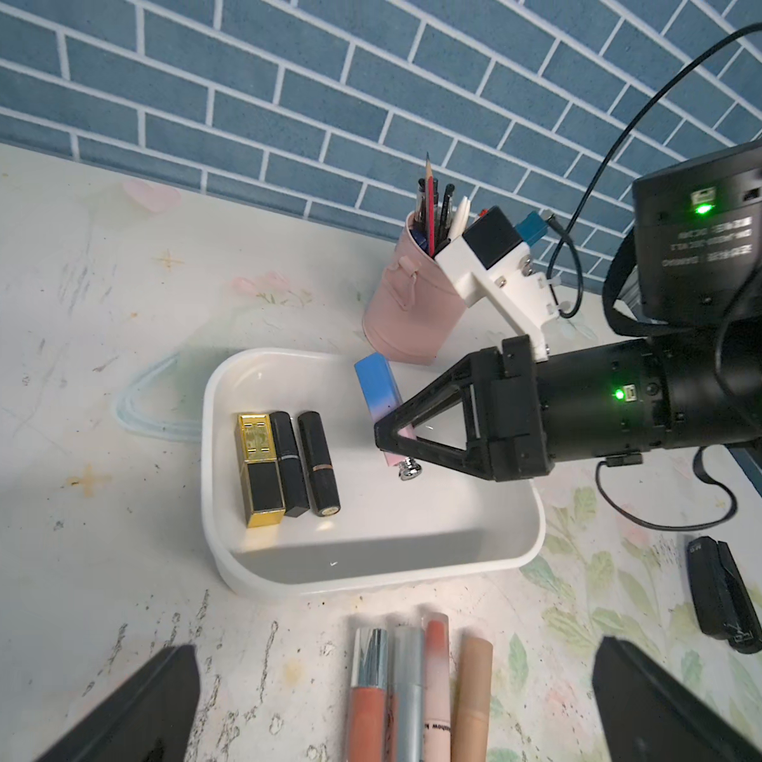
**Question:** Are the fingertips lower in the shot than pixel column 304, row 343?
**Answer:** Yes.

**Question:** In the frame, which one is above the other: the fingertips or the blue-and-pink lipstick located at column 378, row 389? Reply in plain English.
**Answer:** In the frame, the blue-and-pink lipstick located at column 378, row 389 is above the fingertips.

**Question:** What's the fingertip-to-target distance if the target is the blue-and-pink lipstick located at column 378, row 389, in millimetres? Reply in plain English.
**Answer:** Straight-line range from the fingertips to the blue-and-pink lipstick located at column 378, row 389: 169 mm.

